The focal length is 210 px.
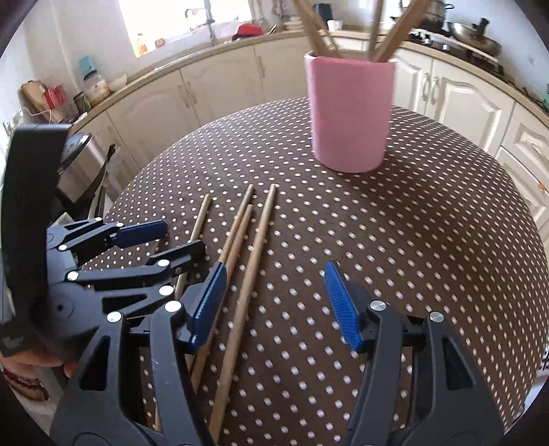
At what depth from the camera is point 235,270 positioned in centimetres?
15.6

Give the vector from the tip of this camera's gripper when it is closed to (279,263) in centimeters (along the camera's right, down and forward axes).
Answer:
(0.2, 0.1, 2.6)

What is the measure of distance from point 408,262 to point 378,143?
11.4 cm

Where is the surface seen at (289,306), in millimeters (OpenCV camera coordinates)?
(10, 62, 133)

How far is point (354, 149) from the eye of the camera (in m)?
0.18

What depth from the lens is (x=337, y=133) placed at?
171 millimetres

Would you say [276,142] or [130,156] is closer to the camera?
[276,142]

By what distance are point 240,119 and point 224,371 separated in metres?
0.32

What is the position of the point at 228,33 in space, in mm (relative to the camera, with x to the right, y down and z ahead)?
(-356, -1371, 1154)

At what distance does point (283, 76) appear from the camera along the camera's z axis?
1.14 meters

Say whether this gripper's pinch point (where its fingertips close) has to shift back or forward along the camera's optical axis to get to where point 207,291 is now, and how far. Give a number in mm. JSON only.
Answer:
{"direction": "back", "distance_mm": 38}

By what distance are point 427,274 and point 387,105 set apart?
0.14 metres

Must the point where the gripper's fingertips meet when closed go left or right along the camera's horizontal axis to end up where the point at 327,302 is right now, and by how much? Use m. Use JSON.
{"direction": "right", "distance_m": 0.034}

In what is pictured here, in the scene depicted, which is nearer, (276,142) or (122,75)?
(276,142)

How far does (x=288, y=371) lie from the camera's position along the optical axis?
10.5 cm

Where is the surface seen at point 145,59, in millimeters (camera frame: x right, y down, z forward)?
(-913, -1088, 988)

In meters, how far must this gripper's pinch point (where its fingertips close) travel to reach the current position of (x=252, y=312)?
0.04

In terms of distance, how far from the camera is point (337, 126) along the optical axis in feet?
0.54

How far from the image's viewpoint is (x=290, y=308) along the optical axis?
5.20 inches

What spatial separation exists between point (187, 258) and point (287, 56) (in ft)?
4.44

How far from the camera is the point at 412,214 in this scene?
0.16 meters

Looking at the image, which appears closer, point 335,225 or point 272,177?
point 335,225

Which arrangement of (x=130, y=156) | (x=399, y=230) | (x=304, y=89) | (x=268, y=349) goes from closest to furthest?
(x=268, y=349), (x=399, y=230), (x=130, y=156), (x=304, y=89)

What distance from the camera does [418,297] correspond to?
0.384 feet

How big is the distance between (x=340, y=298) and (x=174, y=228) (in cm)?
16.8

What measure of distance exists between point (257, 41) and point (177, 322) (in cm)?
130.5

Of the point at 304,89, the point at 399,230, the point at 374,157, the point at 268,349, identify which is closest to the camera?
the point at 268,349
